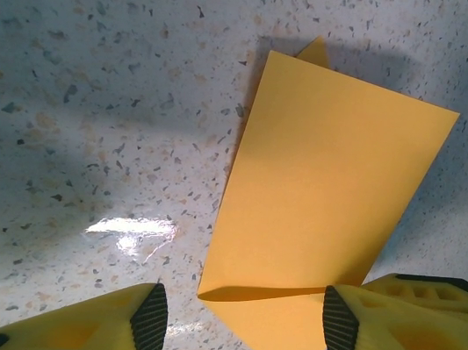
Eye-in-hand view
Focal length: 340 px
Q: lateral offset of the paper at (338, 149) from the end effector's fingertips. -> 3.8cm to the right
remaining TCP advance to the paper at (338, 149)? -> 6.3cm
